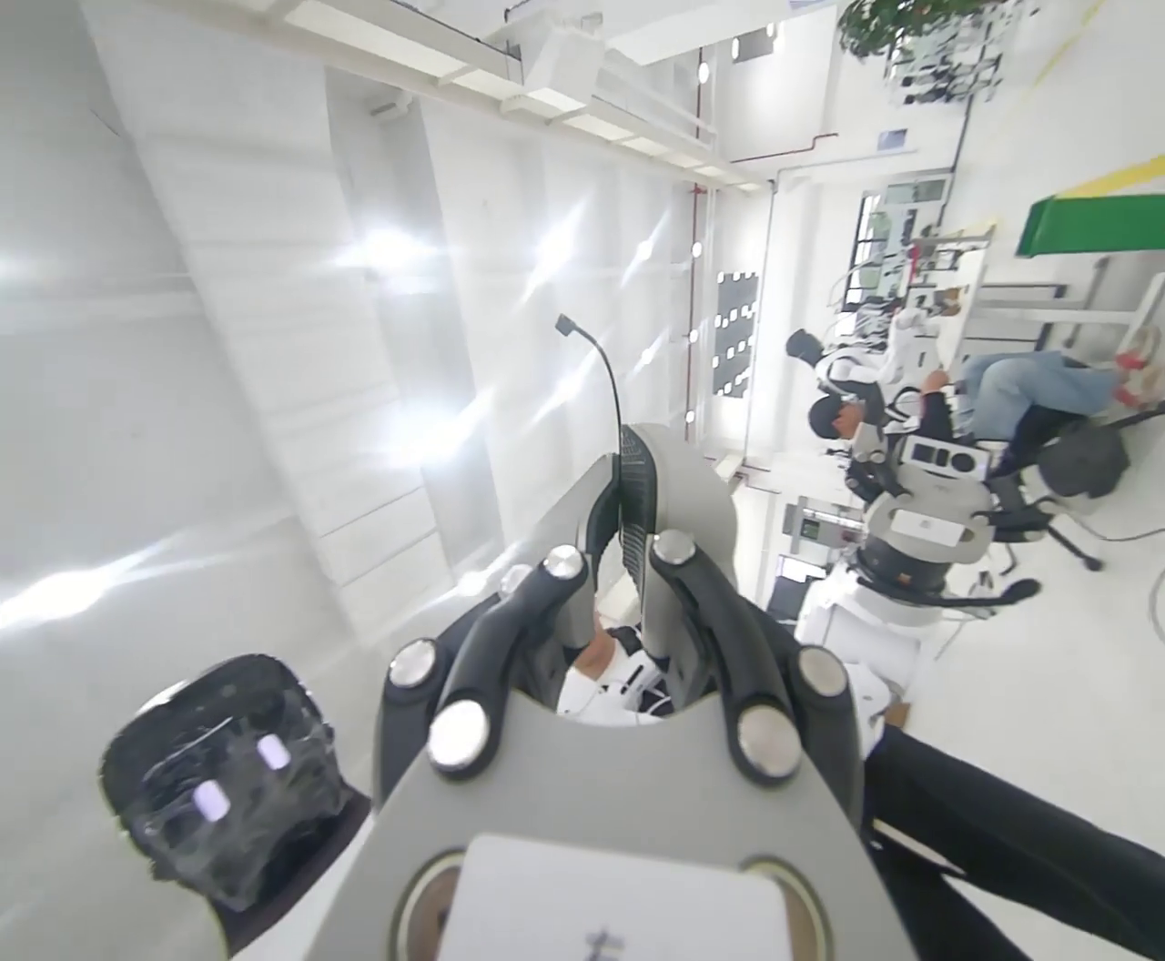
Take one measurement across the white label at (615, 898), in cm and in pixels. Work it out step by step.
Actual span ≈ 3.6 cm
Edges: (455, 898), (782, 898)
Apparent span = 782 - 455 = 327 px
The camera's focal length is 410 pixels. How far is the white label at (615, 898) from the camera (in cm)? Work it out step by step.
Depth = focal length × actual span / apparent span = 410 × 3.6 / 327 = 4.5 cm
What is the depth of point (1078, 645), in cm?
169.4
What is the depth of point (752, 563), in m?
7.186
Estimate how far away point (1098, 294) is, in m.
2.014
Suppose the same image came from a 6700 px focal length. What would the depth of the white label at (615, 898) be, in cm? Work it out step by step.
Depth = focal length × actual span / apparent span = 6700 × 3.6 / 327 = 73.8 cm
